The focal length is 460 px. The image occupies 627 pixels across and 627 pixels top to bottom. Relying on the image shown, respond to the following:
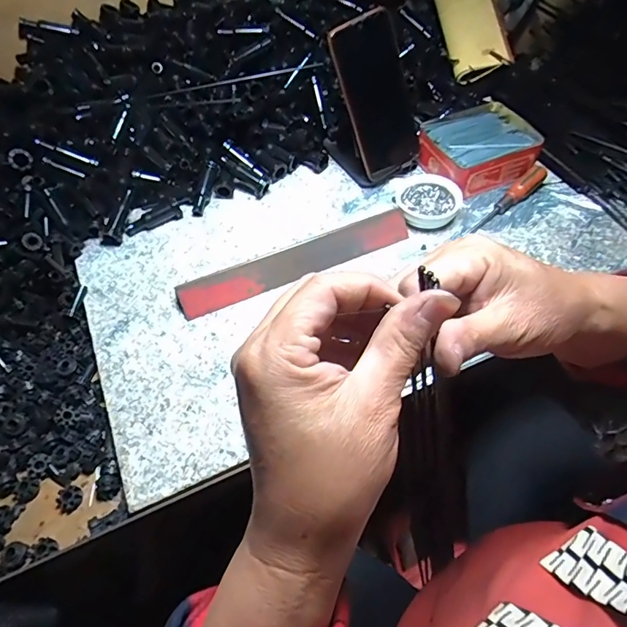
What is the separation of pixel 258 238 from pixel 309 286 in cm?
36.9

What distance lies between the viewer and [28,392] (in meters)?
0.43

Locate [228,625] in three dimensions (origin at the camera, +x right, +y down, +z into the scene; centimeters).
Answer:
(-3.4, 12.3, 18.2)

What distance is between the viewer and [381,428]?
17.1cm

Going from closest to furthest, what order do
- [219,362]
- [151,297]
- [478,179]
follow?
[219,362] → [151,297] → [478,179]

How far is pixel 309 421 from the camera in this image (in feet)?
0.54

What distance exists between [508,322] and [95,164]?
49.7cm

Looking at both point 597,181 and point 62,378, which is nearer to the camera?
point 62,378

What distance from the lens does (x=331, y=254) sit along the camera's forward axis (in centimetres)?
50.1

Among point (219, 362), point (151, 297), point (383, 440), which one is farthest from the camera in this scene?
point (151, 297)

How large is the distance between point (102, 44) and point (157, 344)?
0.43m

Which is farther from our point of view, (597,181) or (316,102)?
(316,102)

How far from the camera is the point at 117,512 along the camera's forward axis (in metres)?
0.38

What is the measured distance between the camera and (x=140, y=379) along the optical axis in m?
0.44

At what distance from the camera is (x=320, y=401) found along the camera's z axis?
0.549 feet

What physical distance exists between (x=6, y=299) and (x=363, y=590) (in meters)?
0.48

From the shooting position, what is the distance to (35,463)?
408mm

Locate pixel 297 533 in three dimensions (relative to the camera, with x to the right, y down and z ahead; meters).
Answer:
(-0.006, 0.080, 0.166)

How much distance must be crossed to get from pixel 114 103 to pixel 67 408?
0.37 metres

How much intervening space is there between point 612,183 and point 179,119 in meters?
0.53

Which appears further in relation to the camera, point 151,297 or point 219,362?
point 151,297

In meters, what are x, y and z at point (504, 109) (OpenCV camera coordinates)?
(0.245, -0.261, 0.589)

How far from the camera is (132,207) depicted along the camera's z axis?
1.875 feet
